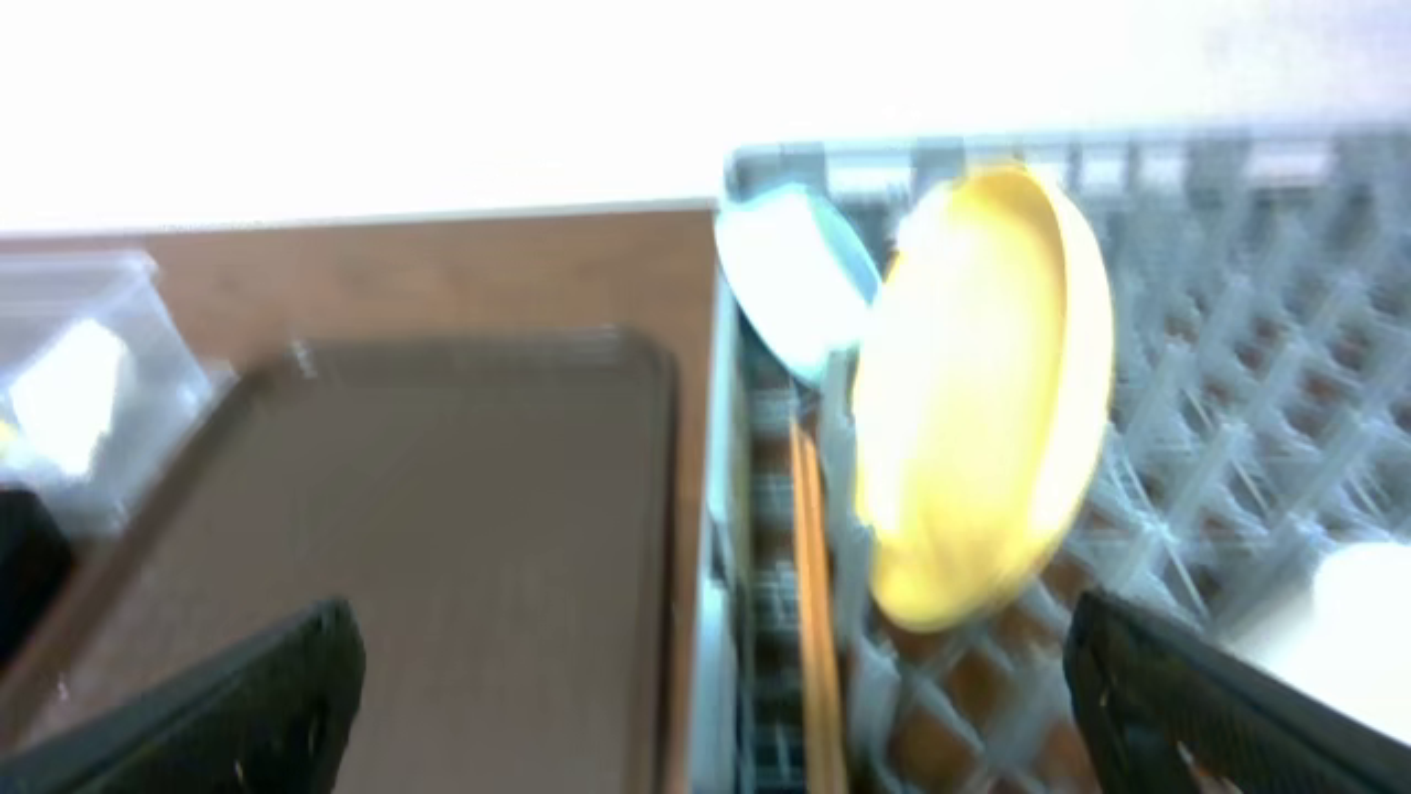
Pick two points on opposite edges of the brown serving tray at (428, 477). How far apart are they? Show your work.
True size ≈ 30.8 cm
Opposite edges: (95, 562), (669, 562)
Size in pixels = 669 - 95 = 574 px
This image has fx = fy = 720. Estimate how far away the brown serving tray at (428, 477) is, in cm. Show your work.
Depth = focal length · true size / size in pixels = 720 · 30.8 / 574 = 38.6 cm
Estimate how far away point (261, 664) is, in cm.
7.5
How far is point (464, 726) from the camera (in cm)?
30.9
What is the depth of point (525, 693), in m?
0.32
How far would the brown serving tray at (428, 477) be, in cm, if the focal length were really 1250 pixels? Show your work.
Depth = focal length · true size / size in pixels = 1250 · 30.8 / 574 = 67.1 cm
